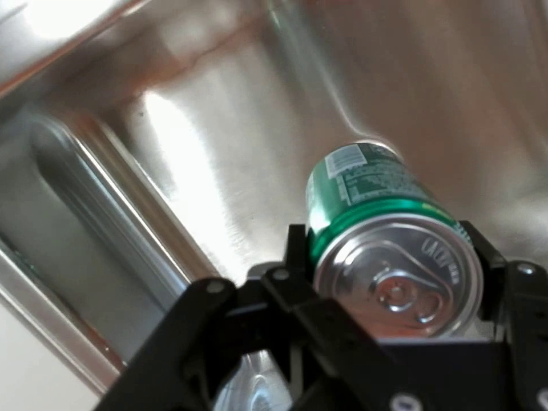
**Which is at less depth: the sink @ column 17, row 289 or the spot at pixel column 18, row 379?
A. the spot at pixel column 18, row 379
B. the sink @ column 17, row 289**
B

**Give me the range from the camera to the spot at pixel column 359, row 78.
A. 32 centimetres
B. 49 centimetres**
A

**From this vantage point, how far off is the spot at pixel column 17, row 327?
A. 30 centimetres
B. 45 centimetres**
A

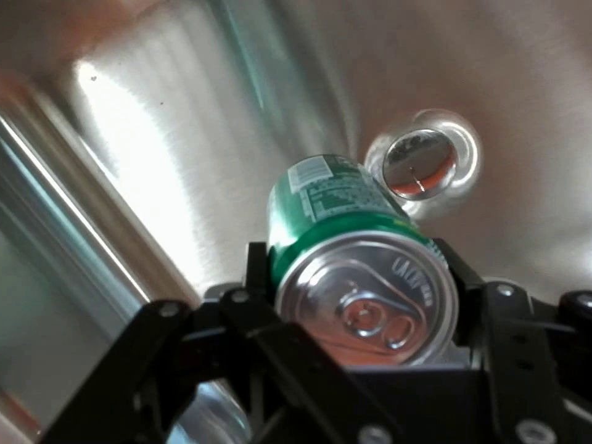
**Which is at less depth: the drain @ column 421, row 163 or the can @ column 339, row 204?
A. the can
B. the drain**
A

**Give me the range from the camera to the spot at pixel column 353, row 88.
A. 6 centimetres
B. 9 centimetres
C. 24 centimetres
D. 15 centimetres**
C

**From this vantage point, how far off is the spot at pixel column 89, row 192?
A. 8 centimetres
B. 14 centimetres
C. 41 centimetres
D. 24 centimetres**
D

